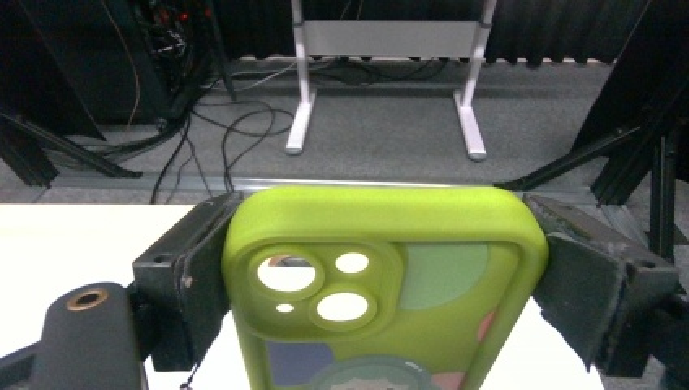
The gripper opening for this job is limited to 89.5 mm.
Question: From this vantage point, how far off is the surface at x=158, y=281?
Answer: 0.06 m

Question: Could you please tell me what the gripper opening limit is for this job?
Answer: The gripper opening limit is 89.5 mm.

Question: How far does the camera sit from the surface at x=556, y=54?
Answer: 1.97 m

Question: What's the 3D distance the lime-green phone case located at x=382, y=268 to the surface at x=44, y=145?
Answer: 1.71 m

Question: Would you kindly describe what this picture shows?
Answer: A gripper with black fingers holds a green phone case with patches of other colours above a white surface, with cables and a white metal stand on a grey floor behind it.

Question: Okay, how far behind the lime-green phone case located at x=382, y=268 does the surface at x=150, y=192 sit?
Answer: 1.25 m

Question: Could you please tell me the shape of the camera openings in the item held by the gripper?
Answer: The camera openings are round.

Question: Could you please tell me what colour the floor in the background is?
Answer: The floor is grey.

